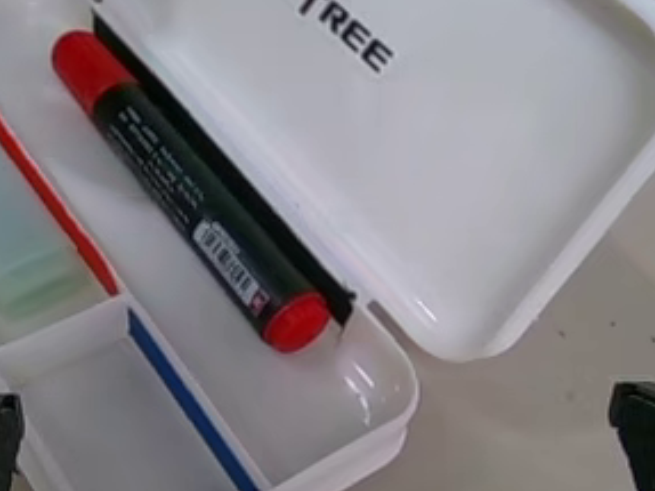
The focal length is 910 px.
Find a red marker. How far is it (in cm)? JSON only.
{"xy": [286, 309], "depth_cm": 22.1}
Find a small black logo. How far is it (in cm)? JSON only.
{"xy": [316, 1], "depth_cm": 23.7}
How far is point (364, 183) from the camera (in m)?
0.24
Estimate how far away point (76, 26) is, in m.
0.30
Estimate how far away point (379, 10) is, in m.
0.22
